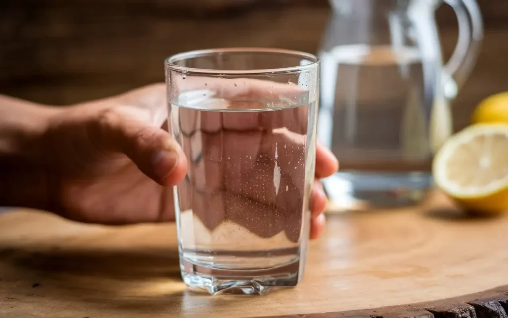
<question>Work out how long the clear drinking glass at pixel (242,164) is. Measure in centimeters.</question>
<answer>Estimated 12.4 cm.</answer>
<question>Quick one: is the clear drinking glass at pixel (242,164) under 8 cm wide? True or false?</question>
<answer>True</answer>
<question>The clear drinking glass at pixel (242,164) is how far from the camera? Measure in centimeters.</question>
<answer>Looks like 48.4 cm.</answer>
